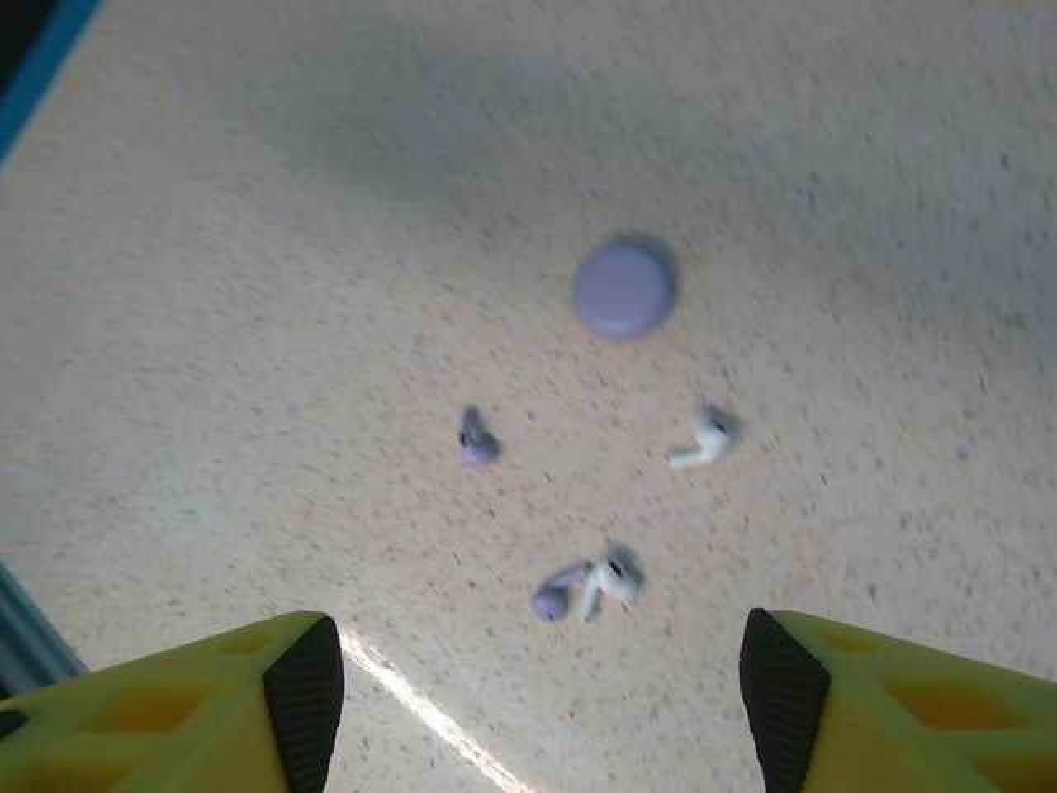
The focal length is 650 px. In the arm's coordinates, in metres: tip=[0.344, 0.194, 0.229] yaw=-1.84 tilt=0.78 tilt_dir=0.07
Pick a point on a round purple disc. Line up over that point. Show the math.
Round purple disc: at (625, 284)
Where the gripper would land: (689, 599)
Gap right in the image ≈ -0.019 m
Gap up in the image ≈ 0.146 m
Image right, in the arm's axes = (cos(yaw), sin(yaw)) = (cos(-1.84), sin(-1.84)) = (-0.266, -0.964)
Image up, in the arm's axes = (-sin(yaw), cos(yaw)) = (0.964, -0.266)
Move = gap right × image right + gap up × image up = -0.019 × (-0.266, -0.964) + 0.146 × (0.964, -0.266) = (0.146, -0.021) m
New position = tip + move = (0.344, 0.194) + (0.146, -0.021) = (0.490, 0.173) m
Length of the move = √(0.146² + (-0.021)²) = 0.148 m
Already lined up (within 0.02 m)? 0.148 ≥ 0.02, so no
